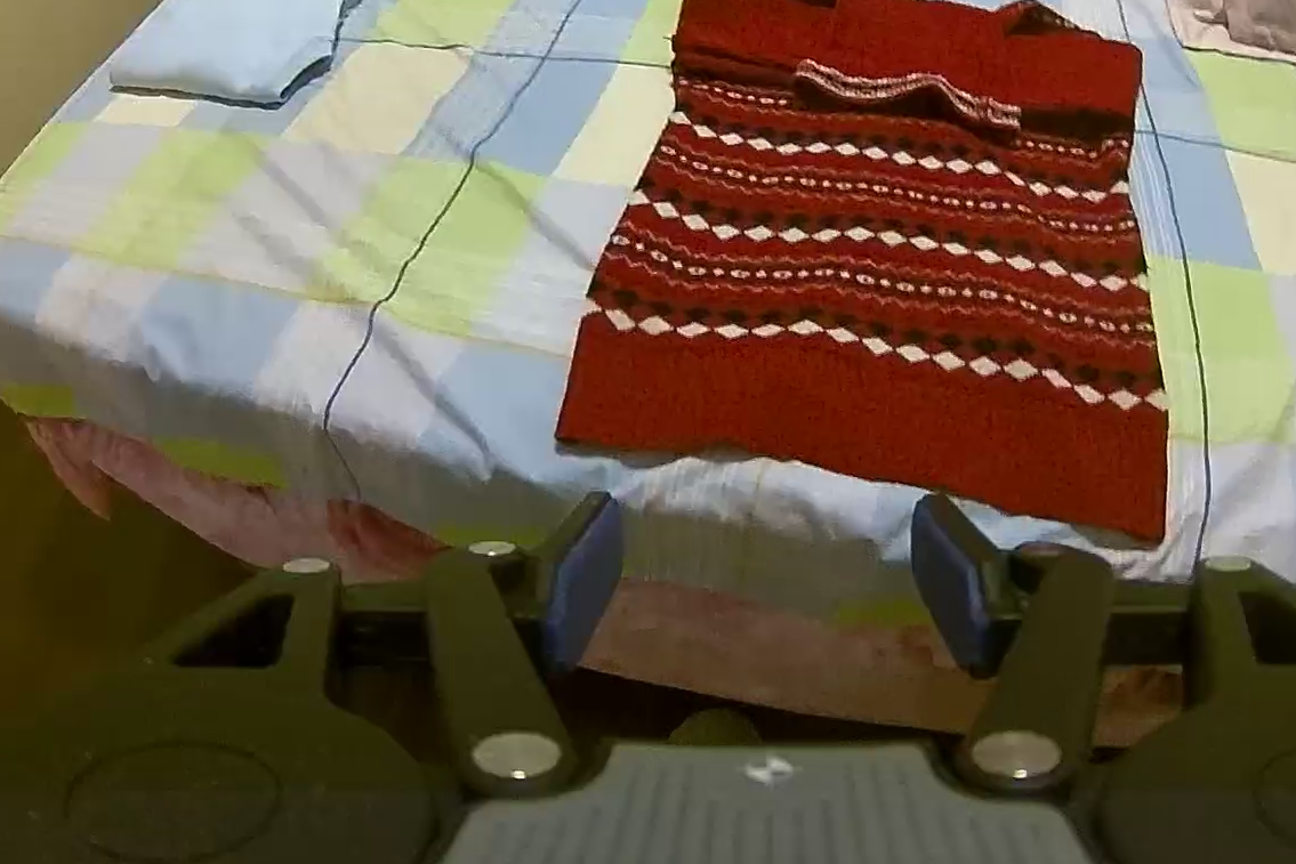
Which way along the image's horizontal axis does the red knitted sweater at pixel (877, 263) need to go to meet the folded light blue garment at pixel (238, 34)? Reply with left or right. left
Is the red knitted sweater at pixel (877, 263) less broad than 90 cm? Reply YES or NO. YES
Pretend the robot grabs the checked bed cover at pixel (329, 217) and brings it to the red knitted sweater at pixel (877, 263). Does the gripper carry it left or right in the frame? right
In image coordinates, must the folded light blue garment at pixel (238, 34) move up or down to reach the checked bed cover at pixel (329, 217)? down
Compared with the red knitted sweater at pixel (877, 263), is the folded light blue garment at pixel (238, 34) down or up in the picture? up
